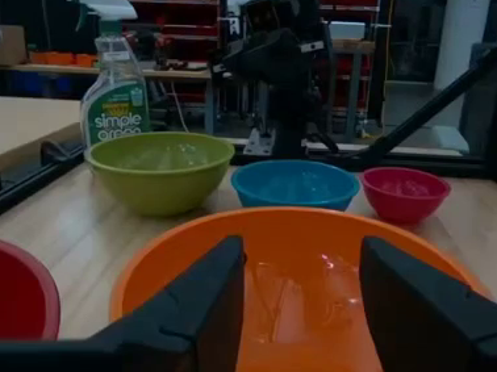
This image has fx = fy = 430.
end effector approach distance the orange bowl located at [296, 299]: 19.8cm
wrist image vertical delta from the gripper axis to the orange bowl located at [296, 299]: 15.0cm down
